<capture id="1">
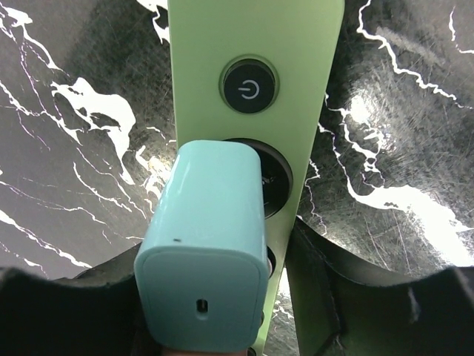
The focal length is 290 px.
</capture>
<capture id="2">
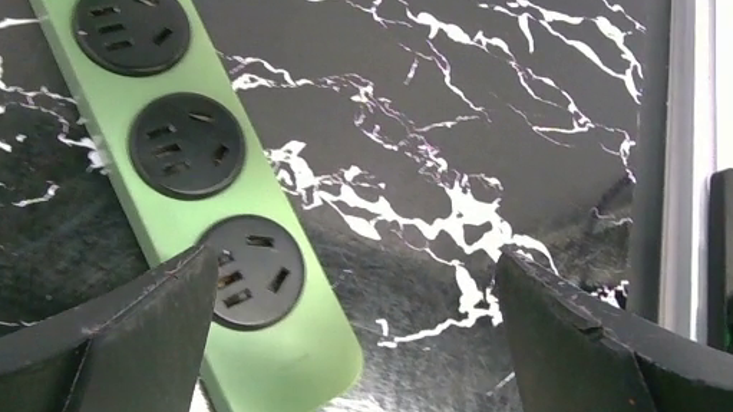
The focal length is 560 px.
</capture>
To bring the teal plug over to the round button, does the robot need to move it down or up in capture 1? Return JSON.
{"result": "up"}

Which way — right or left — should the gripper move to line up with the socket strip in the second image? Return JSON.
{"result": "left"}

